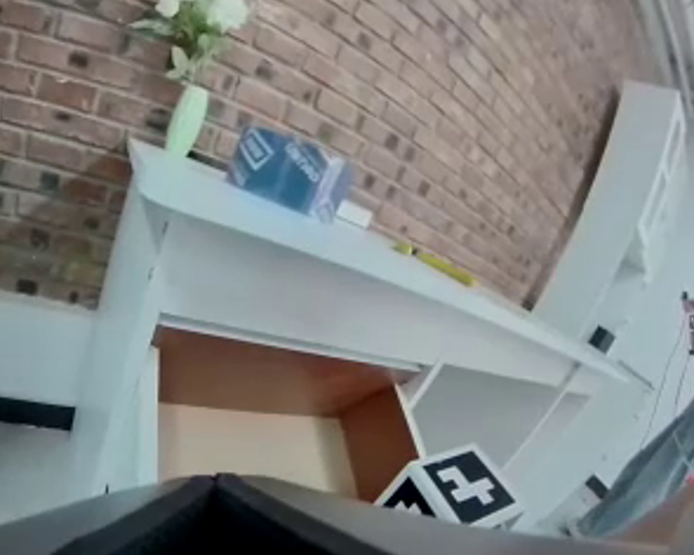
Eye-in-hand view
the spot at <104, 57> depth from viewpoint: 0.494 m
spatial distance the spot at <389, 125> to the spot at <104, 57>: 0.675 m
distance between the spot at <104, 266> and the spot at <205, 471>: 0.559 m
